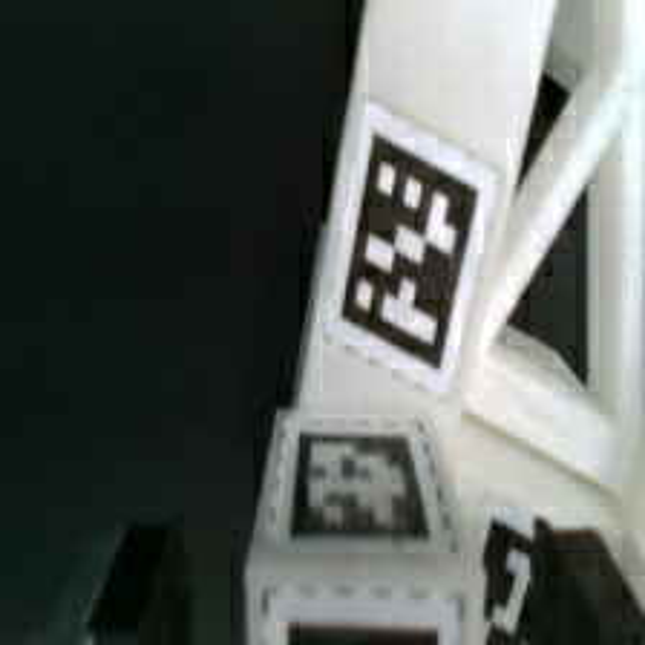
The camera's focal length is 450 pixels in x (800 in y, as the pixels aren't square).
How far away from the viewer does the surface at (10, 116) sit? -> Around 0.174m.
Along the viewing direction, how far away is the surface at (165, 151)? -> Around 0.173m.
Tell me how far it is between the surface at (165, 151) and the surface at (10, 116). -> Around 0.061m.
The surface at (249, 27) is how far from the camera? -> Around 0.167m.
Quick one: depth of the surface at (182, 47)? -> Around 0.168m.
